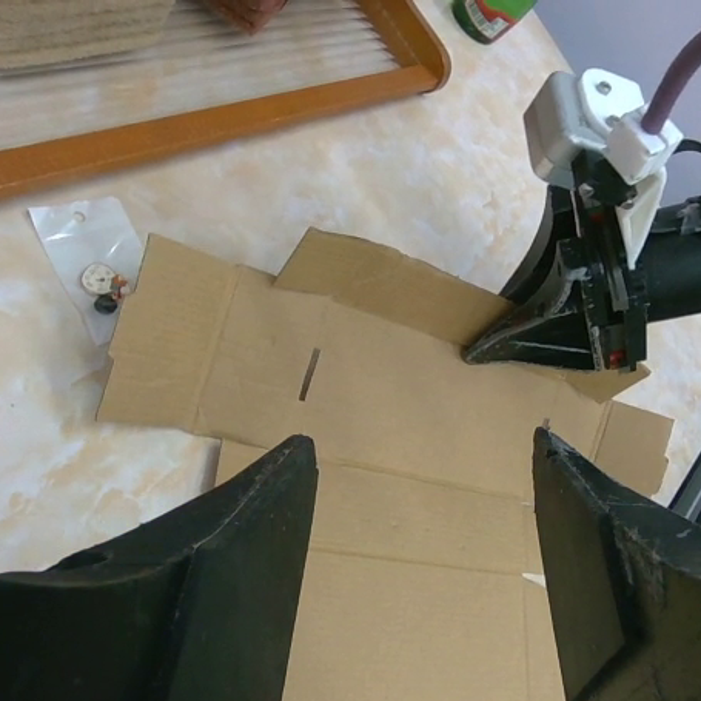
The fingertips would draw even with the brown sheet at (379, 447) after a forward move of 11.5 cm.
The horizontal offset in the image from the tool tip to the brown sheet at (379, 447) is 2.5 cm left.
